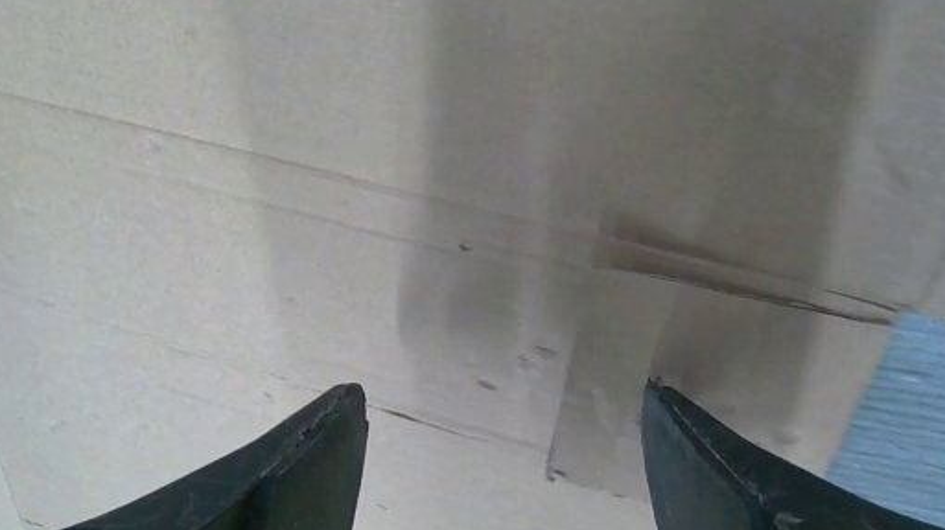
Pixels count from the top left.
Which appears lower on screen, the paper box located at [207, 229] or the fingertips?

the fingertips

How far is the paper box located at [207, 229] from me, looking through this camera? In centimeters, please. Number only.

17.6

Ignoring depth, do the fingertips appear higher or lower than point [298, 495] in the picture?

higher

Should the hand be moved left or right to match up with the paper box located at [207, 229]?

left

